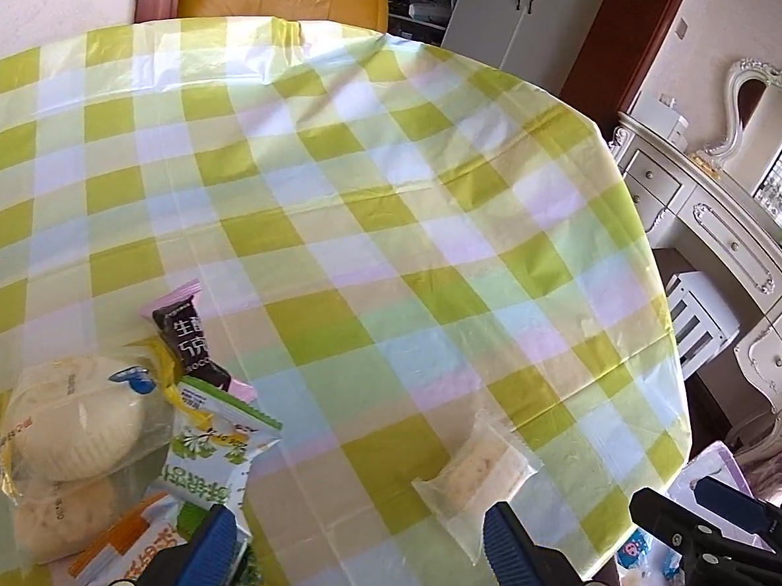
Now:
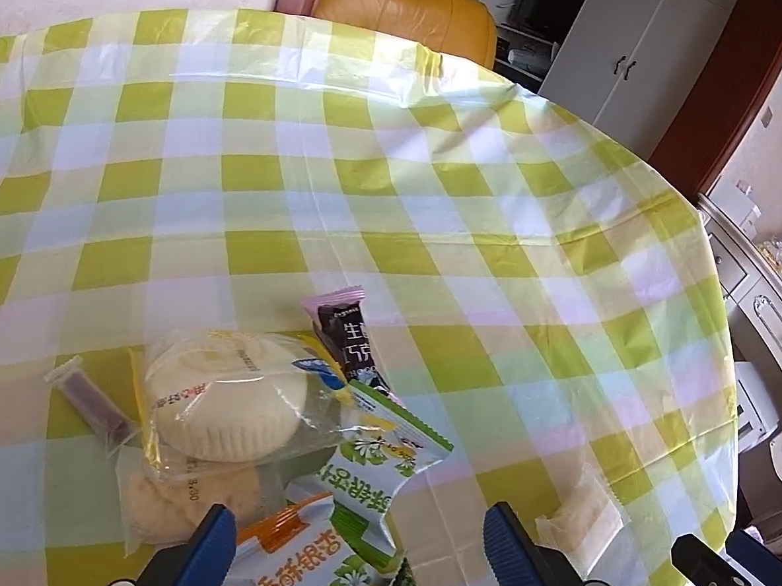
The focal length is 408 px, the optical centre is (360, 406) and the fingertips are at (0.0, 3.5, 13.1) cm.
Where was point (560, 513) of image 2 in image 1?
[441, 472]
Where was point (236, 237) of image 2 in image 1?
[100, 258]
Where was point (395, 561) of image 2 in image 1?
[242, 551]
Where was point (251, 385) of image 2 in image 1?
[70, 407]
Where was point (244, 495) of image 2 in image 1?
[101, 507]
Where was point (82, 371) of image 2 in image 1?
out of view
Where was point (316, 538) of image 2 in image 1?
[155, 539]
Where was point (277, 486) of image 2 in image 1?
[131, 492]
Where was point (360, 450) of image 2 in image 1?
[190, 445]
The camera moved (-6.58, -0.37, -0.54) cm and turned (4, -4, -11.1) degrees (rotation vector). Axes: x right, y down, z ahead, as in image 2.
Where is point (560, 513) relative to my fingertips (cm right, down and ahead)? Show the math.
Match in image 1: (441, 472)
Lens distortion: too large to triangulate
Depth by eye: about 20.6 cm
Right of the camera: about 11.3 cm
Down from the camera: about 6.1 cm
Offset = (right, down, depth) - fingertips = (11.3, 6.1, 20.6) - (0.0, 3.5, 13.1) = (11.3, 2.6, 7.5) cm
Would closing now pinch that exact spot? no
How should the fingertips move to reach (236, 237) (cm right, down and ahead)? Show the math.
Match in image 1: (100, 258)
Lens distortion: too large to triangulate
Depth by eye: about 27.9 cm
Right of the camera: about -9.4 cm
Down from the camera: about -12.8 cm
Offset = (right, down, depth) - fingertips = (-9.4, -12.8, 27.9) - (0.0, 3.5, 13.1) = (-9.4, -16.3, 14.8) cm
Would closing now pinch that exact spot? no
